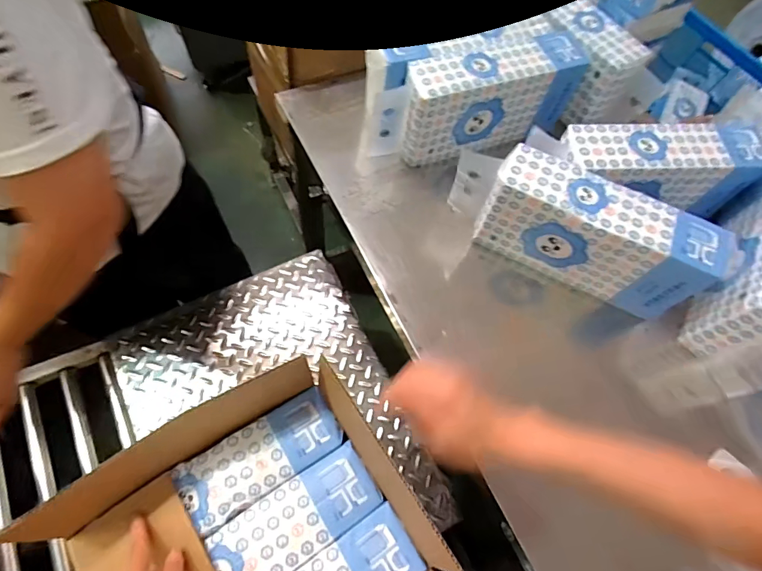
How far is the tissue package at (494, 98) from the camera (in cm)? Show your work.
Edge pixels: (403, 117), (581, 79)
Real span ≈ 34.7 cm
Apparent span = √((581 − 403)² + (117 − 79)²) = 182 px
Focal length ≈ 430 px
Depth = focal length × real span ÷ apparent span = 430 × 34.7 ÷ 182 = 82.0 cm
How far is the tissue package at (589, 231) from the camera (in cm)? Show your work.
Edge pixels: (496, 175), (727, 274)
Real span ≈ 40.9 cm
Apparent span = √((727 − 496)² + (274 − 175)²) = 251 px
Depth = focal length × real span ÷ apparent span = 430 × 40.9 ÷ 251 = 70.1 cm
